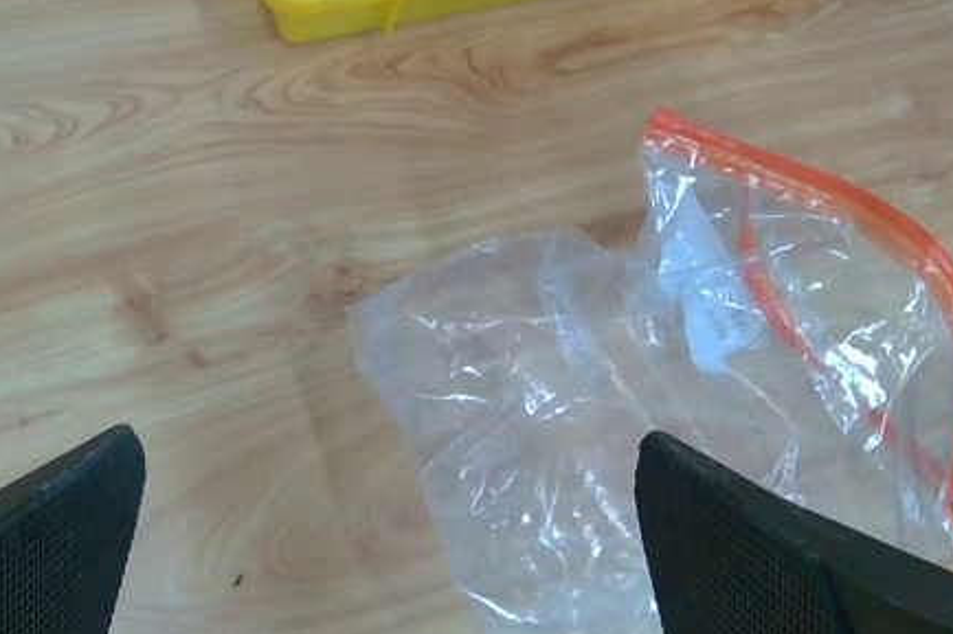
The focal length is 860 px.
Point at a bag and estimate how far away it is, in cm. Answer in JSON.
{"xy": [552, 367], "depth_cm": 39.7}
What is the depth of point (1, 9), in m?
0.397
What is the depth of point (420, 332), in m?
0.393
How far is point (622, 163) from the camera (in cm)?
43.8
